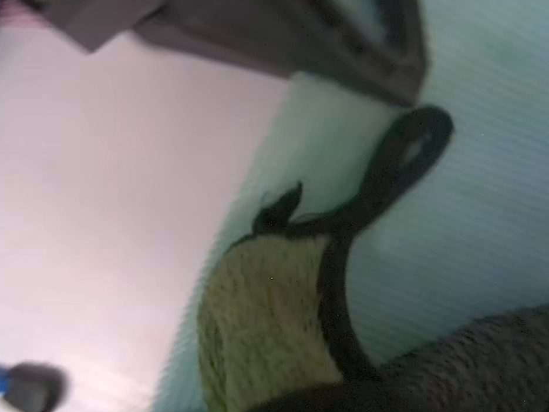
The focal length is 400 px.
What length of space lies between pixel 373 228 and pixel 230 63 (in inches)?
2.58

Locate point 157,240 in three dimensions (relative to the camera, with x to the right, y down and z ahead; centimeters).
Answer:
(-3.8, 1.0, 12.4)

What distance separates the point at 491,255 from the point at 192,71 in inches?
4.20

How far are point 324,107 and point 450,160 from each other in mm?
41

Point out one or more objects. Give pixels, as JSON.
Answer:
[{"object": "nubby terry cloth", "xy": [479, 380]}]

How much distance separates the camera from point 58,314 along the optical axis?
119 millimetres

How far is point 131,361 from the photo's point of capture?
11.8 centimetres

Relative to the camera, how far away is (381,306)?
0.124m

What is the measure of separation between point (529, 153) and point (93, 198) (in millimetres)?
136

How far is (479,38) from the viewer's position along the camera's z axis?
0.133m

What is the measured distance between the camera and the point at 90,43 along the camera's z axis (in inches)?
3.99

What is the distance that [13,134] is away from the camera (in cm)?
12.5

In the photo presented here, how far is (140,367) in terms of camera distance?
0.118m

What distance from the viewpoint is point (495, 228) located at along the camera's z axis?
0.406 ft

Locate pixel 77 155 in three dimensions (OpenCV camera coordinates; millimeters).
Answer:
(-64, -15, 125)
